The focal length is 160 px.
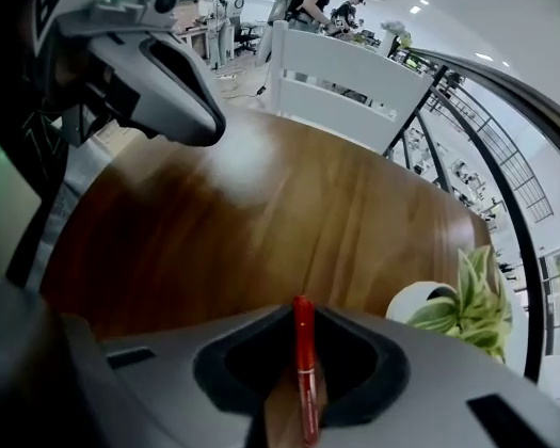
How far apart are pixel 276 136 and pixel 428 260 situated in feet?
0.736

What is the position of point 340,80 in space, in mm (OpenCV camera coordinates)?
(124, -325, 271)

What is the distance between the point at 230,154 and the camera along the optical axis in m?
0.168

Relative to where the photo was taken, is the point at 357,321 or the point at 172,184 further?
the point at 172,184

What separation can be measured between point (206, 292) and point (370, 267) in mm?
131

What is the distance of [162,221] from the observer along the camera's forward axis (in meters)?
0.131

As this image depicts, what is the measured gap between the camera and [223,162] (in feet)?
0.533

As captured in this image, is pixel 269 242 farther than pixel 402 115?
No

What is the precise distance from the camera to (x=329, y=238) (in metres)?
0.129

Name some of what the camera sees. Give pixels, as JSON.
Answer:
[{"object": "red marker", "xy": [304, 374]}, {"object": "striped green plant", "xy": [459, 312]}]

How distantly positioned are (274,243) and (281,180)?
0.212 ft

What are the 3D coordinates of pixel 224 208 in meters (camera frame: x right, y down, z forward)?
(-0.049, -0.013, 0.139)

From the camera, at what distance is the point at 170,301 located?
10.4 cm

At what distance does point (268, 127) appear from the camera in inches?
7.62

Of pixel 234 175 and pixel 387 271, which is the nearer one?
pixel 387 271

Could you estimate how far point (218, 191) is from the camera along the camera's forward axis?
14.6 centimetres

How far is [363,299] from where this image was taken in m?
0.107

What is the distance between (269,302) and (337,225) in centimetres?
8.5
